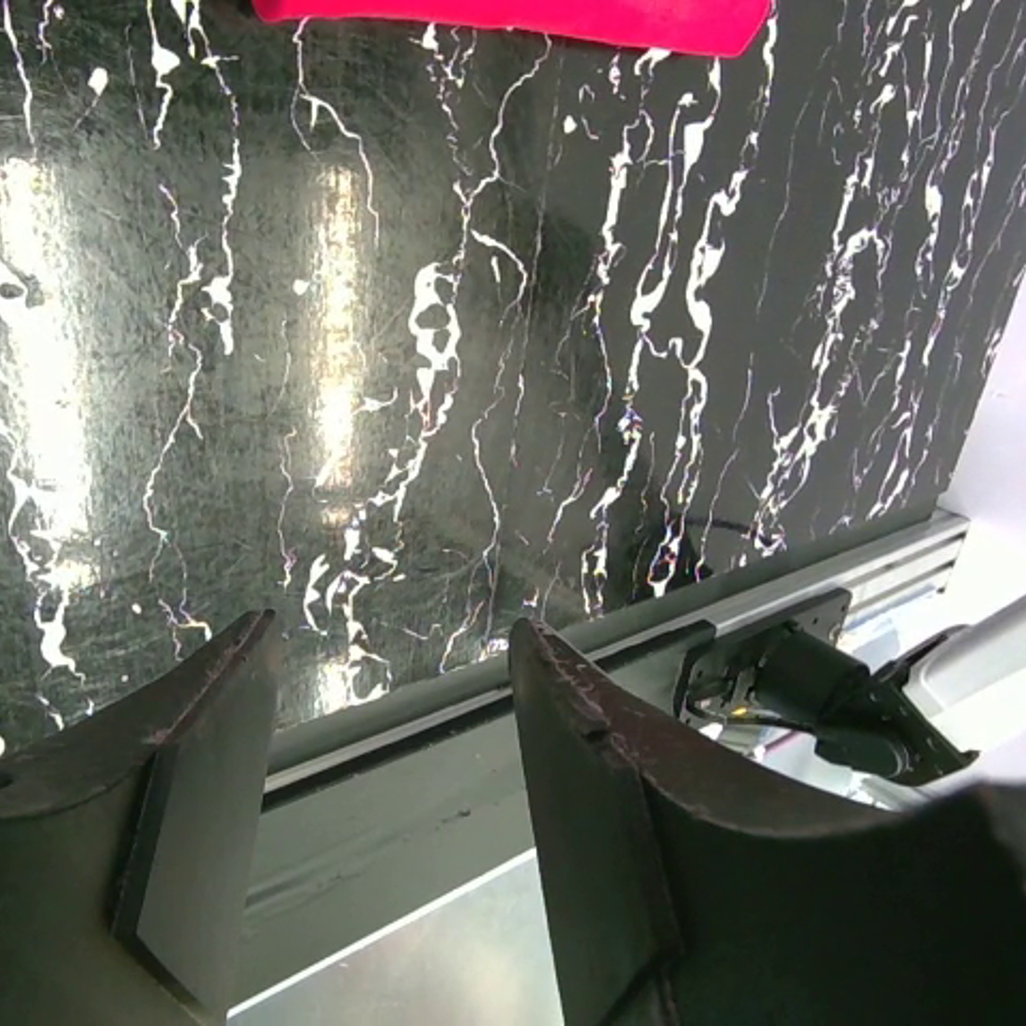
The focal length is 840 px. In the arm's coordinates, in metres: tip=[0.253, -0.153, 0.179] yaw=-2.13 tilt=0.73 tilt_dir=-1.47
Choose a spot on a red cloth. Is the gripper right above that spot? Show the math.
Red cloth: at (727, 37)
Where the gripper would land: (102, 395)
Error right in the image ≈ 0.274 m
Error up in the image ≈ 0.118 m
Image right, in the arm's axes = (cos(yaw), sin(yaw)) = (cos(-2.13), sin(-2.13)) = (-0.531, -0.848)
Image up, in the arm's axes = (-sin(yaw), cos(yaw)) = (0.848, -0.531)
Move = error right × image right + error up × image up = 0.274 × (-0.531, -0.848) + 0.118 × (0.848, -0.531) = (-0.045, -0.295) m
Goal = tip + move = (0.253, -0.153) + (-0.045, -0.295) = (0.208, -0.448) m
Length of the move = √((-0.045)² + (-0.295)²) = 0.298 m
Lined up (within 0.02 m)? 0.298 ≥ 0.02, so no
